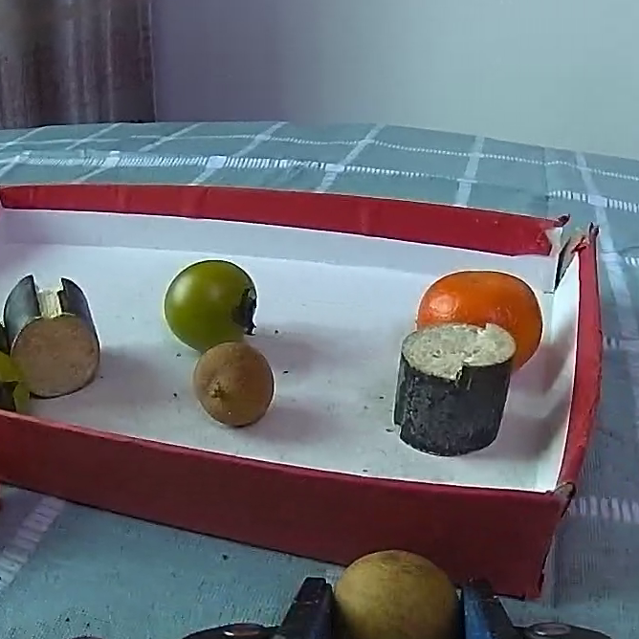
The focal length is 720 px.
<question>Starting above the small brown fruit at (235, 382), does the gripper need to move left in the image to reach the orange fruit at (479, 299)?</question>
<answer>no</answer>
<question>A sideways reach starts at the orange fruit at (479, 299) and ends at the small brown fruit at (235, 382). Which image direction is that, right or left?</question>
<answer>left</answer>
